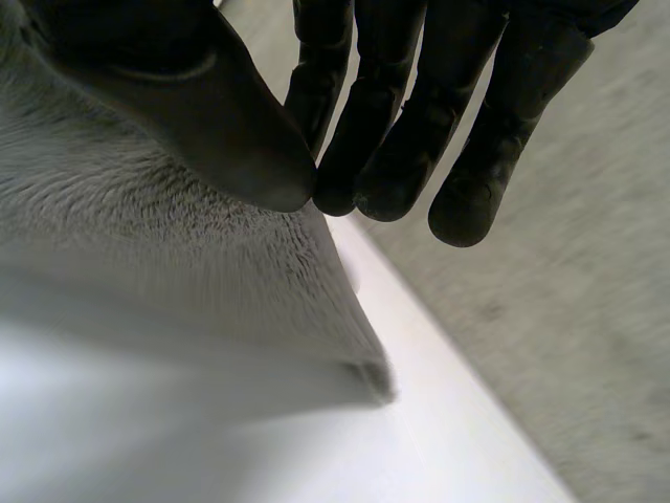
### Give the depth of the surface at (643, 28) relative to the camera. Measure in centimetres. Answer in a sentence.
Along the camera's viewing axis, the surface at (643, 28) is 46.7 cm out.

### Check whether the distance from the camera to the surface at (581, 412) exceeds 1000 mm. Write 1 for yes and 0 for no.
0

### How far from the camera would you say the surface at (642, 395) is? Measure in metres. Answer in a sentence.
From where the picture was taken, the surface at (642, 395) is about 0.452 m away.

